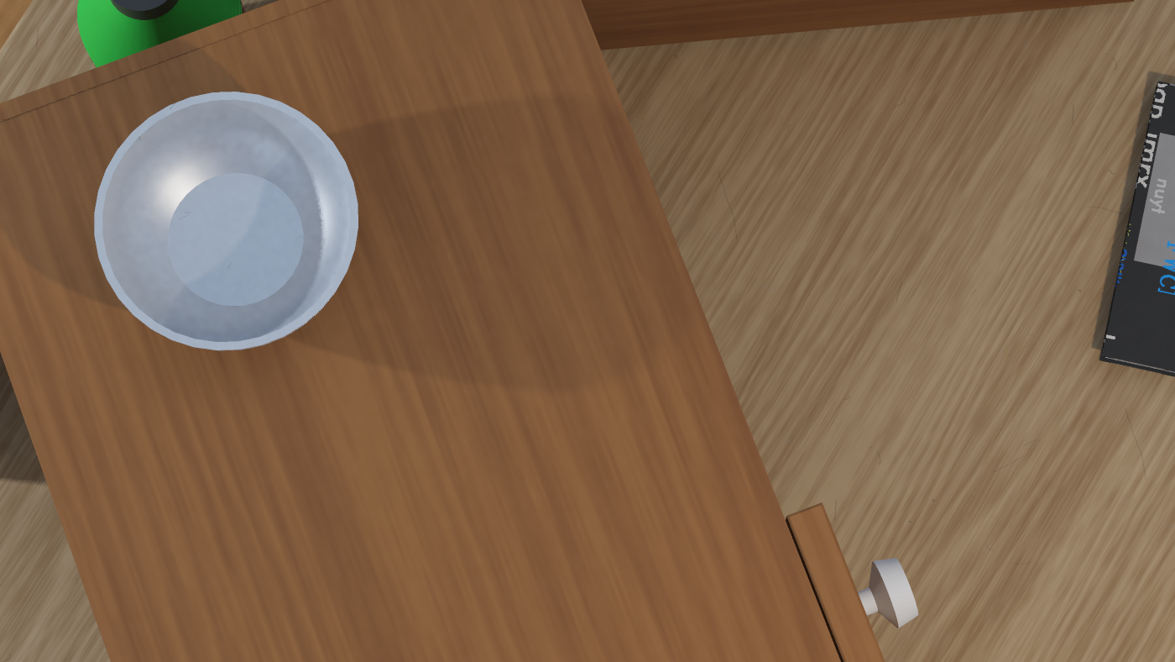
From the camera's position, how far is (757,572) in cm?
147.2

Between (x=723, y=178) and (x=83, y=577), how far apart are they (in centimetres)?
37.2

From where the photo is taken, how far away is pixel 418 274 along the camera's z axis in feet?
4.91

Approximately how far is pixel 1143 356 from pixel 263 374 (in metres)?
0.40

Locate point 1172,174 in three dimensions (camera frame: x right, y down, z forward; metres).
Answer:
(0.246, -0.066, 1.700)

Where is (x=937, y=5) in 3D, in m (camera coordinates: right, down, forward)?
(0.147, -0.137, 1.702)

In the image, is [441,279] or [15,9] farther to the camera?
[15,9]

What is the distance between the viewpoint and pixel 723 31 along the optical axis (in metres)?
1.71

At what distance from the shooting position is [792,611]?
1.47m

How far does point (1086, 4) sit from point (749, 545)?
1.189 ft

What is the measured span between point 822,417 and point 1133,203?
15.8 centimetres

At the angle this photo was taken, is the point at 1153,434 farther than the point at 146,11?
Yes

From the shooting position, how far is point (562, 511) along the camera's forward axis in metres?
1.48

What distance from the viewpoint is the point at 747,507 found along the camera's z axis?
1.48m

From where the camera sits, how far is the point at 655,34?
170.6cm

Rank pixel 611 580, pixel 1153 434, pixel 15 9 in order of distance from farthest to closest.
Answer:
pixel 15 9 > pixel 1153 434 > pixel 611 580

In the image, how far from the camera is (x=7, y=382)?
5.589ft
